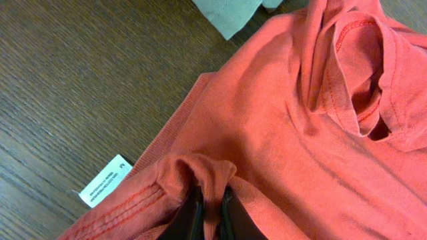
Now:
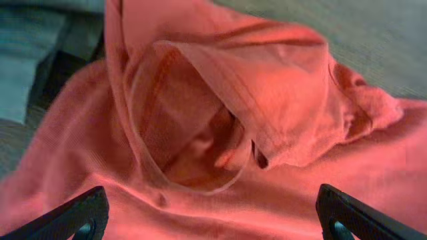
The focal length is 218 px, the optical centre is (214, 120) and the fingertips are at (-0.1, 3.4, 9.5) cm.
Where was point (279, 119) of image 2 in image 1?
[408, 103]
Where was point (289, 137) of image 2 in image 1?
[409, 120]
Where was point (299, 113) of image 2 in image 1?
[424, 104]
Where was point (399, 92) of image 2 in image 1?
out of view
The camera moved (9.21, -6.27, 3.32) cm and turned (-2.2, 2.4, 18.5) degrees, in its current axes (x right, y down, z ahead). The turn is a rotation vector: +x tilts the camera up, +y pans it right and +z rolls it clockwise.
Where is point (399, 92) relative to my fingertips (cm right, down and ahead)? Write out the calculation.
Match in image 1: out of view, so can't triangulate
Depth: about 19.7 cm
Right of the camera: about 17.1 cm
Down from the camera: about -2.6 cm
Offset = (right, down, depth) - fingertips = (17.1, -2.6, 19.7) - (-0.1, 3.4, 9.5) = (17.2, -6.0, 10.2) cm
Between the fingers? no
